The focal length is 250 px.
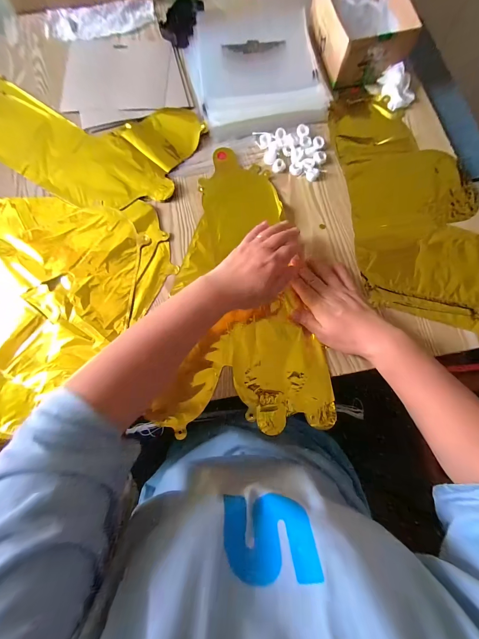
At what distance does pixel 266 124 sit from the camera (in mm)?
457

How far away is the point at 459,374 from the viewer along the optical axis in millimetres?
691

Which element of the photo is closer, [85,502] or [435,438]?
[85,502]

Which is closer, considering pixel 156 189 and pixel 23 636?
pixel 23 636

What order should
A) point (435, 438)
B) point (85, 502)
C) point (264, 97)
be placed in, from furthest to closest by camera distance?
point (264, 97) → point (435, 438) → point (85, 502)

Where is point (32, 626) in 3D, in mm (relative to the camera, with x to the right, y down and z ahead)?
(-110, 164, 136)

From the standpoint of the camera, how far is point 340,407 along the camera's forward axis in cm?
52.7

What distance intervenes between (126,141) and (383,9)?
1.686 ft

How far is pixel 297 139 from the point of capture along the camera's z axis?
1.429ft

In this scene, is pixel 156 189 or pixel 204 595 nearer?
pixel 204 595

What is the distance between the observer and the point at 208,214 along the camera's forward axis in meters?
0.41

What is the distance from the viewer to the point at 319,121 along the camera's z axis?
0.45 metres

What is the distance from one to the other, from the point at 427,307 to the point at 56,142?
678 millimetres

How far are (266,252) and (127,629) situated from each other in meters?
0.33

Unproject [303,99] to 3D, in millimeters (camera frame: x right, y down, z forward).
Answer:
(113, -390, 451)

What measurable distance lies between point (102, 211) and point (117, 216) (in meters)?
0.03

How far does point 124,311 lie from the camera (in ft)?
1.23

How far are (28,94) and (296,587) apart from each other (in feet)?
2.68

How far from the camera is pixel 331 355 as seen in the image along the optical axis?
35.2 centimetres

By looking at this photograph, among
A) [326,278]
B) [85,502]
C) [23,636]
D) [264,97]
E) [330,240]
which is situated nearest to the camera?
[23,636]

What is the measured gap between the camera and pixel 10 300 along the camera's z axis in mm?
406

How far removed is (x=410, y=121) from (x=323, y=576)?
64.2 centimetres

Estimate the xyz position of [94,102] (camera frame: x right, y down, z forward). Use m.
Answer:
(-0.266, -0.398, 0.466)
